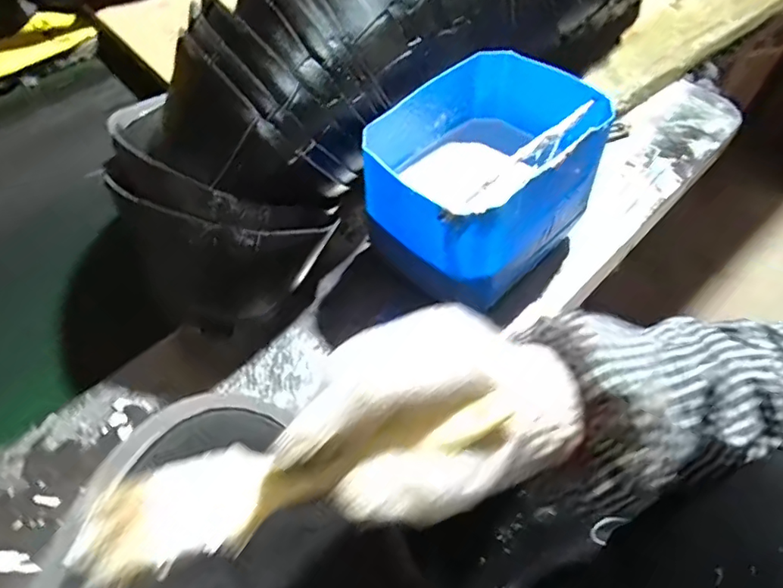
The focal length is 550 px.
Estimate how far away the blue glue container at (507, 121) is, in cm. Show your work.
Opposite edges: (392, 265), (580, 78)
Actual span ≈ 22.8 cm
Span in pixels = √((580 - 392)² + (265 - 78)²) = 265 px
Distance = focal length · actual span / span in pixels = 550 · 22.8 / 265 = 47.3 cm
